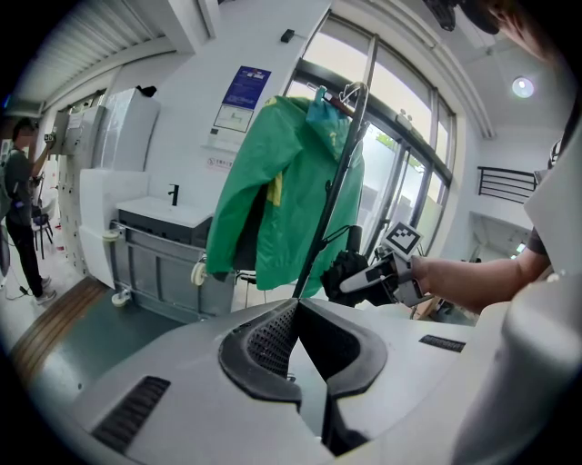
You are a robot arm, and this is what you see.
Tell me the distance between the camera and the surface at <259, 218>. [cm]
around 42.7cm

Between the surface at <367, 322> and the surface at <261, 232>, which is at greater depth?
the surface at <261, 232>

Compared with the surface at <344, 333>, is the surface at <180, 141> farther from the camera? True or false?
true

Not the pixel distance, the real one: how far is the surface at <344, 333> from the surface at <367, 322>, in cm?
around 1.4cm

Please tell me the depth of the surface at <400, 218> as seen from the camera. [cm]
around 188.4cm

